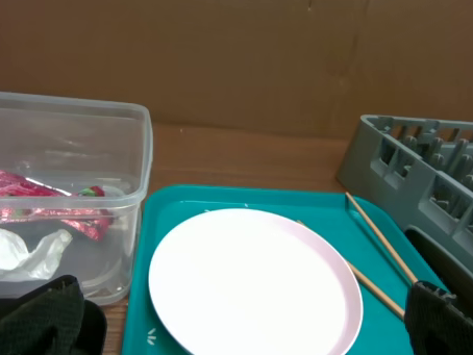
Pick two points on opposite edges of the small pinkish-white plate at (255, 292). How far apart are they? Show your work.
Real span ≈ 18.3 cm
Edge pixels: (149, 285), (357, 285)
Span in the image = 357 − 149 = 208 px
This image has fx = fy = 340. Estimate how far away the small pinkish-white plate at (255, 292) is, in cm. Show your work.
Distance = focal length × real span / span in the image = 340 × 18.3 / 208 = 29.9 cm
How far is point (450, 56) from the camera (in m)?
0.626
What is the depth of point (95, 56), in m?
0.527
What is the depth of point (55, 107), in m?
0.345
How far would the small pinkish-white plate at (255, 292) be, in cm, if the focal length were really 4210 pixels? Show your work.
Distance = focal length × real span / span in the image = 4210 × 18.3 / 208 = 370.4 cm
